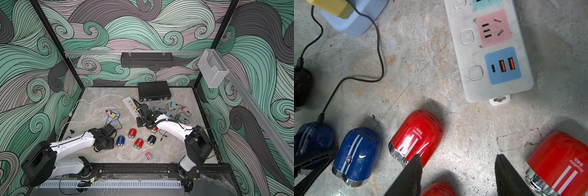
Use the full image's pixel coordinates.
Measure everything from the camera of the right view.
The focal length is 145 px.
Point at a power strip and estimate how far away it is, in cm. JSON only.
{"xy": [479, 90], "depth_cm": 17.0}
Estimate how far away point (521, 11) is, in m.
0.19
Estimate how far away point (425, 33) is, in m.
0.22
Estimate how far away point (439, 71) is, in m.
0.21
